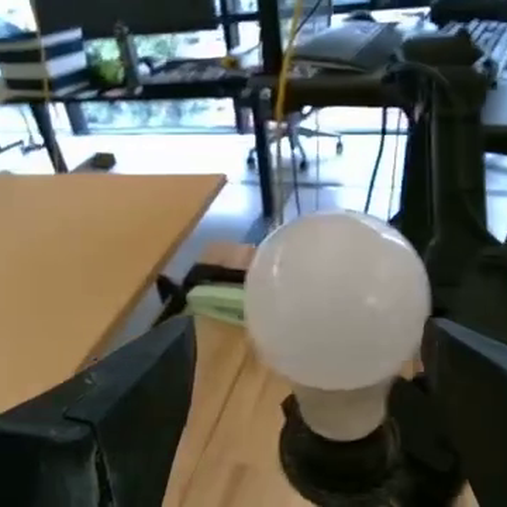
fingertip distance (the white lightbulb @ (337, 286)) (cm) ... 3
